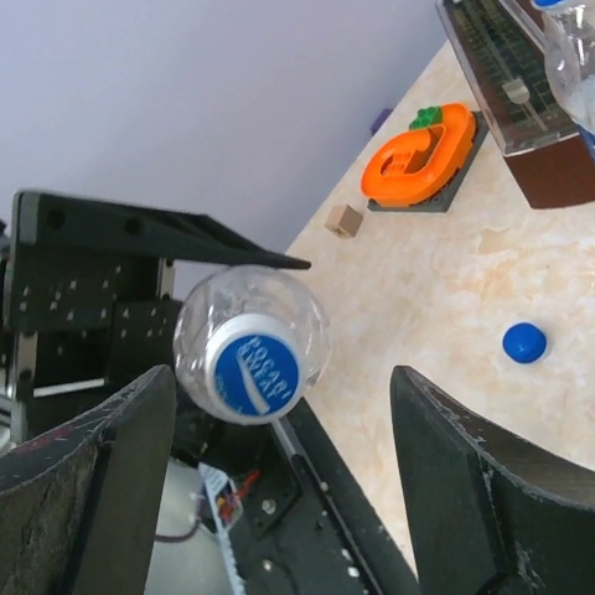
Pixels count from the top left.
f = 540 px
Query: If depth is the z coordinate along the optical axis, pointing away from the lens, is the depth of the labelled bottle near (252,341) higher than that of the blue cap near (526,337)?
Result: No.
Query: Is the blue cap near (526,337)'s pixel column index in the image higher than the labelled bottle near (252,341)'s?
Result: Yes.
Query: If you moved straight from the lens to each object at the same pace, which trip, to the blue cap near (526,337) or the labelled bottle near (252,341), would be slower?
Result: The blue cap.
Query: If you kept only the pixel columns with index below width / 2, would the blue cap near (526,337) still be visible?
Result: No.
